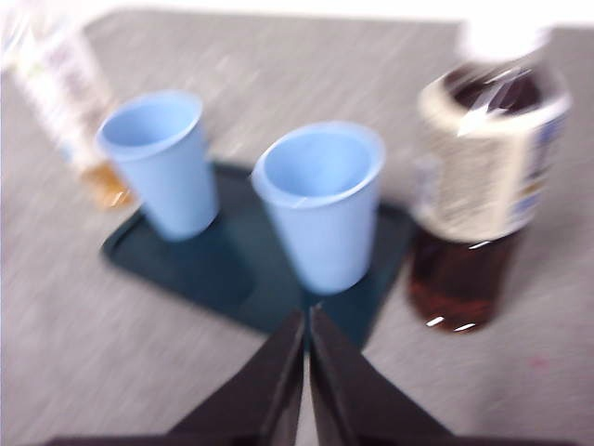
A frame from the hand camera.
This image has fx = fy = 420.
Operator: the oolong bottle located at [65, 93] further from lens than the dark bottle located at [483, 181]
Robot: Yep
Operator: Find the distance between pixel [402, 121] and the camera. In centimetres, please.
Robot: 48.8 cm
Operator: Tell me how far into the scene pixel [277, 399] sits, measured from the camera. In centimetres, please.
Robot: 7.7 cm
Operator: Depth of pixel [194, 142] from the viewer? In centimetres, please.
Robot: 33.6 cm
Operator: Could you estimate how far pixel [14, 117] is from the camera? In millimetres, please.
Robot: 625 mm
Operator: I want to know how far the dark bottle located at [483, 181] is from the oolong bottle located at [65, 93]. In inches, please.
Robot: 13.4 in
